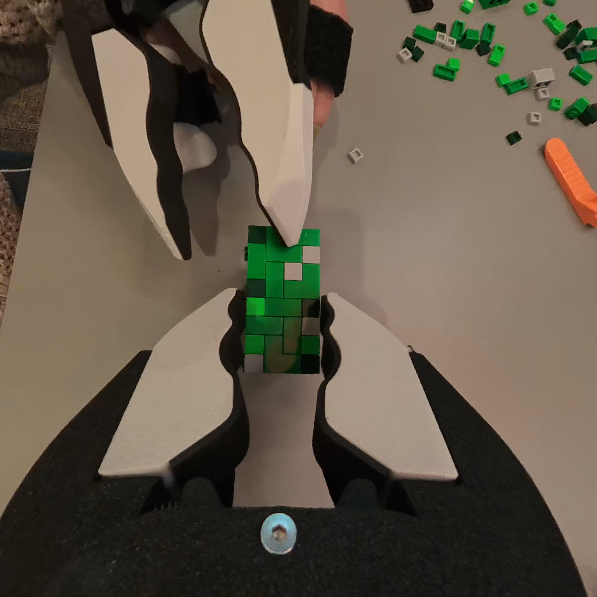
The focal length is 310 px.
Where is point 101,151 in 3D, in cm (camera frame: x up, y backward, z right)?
(9.3, -20.1, -12.9)

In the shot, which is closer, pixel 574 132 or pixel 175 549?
pixel 175 549

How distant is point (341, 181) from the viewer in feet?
0.735

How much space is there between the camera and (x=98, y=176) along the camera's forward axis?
198 millimetres

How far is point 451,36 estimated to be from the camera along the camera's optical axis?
0.257 metres

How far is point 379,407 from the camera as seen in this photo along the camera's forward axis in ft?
0.246

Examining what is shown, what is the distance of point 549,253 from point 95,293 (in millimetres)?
311

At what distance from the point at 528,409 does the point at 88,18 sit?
315 mm

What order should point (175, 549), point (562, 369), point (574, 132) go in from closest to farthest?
1. point (175, 549)
2. point (562, 369)
3. point (574, 132)

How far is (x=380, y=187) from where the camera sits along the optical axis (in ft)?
0.747

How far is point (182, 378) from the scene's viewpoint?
8.0 centimetres

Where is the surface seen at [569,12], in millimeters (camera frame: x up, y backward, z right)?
(228, -280, 216)

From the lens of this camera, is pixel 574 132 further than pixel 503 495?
Yes

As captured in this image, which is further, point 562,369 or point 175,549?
point 562,369

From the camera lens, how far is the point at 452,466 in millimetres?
63

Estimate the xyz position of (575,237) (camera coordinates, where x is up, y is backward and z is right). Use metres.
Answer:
(0.043, -0.245, 0.202)

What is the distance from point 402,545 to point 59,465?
0.065 metres

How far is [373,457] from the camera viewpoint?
0.063 metres

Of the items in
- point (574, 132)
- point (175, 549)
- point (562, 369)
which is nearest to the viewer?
point (175, 549)

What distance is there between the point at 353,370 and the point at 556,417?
215mm

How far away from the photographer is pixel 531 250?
23.7 cm

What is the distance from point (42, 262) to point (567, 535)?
37.5 centimetres

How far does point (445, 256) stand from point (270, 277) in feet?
0.483
